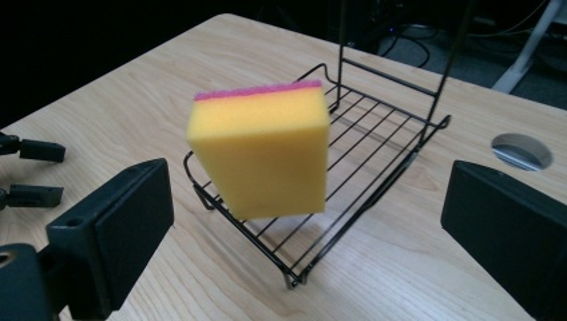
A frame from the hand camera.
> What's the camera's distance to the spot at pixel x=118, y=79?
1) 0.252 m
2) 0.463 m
2)
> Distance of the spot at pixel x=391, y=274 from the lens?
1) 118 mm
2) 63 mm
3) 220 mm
3)
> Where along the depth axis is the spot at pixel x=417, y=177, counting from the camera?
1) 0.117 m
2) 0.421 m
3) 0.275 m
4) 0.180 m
3)
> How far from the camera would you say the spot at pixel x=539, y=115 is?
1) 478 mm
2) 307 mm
2)
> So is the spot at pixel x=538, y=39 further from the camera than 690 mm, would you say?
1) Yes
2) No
1)
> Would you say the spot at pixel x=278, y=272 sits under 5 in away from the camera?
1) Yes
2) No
2)
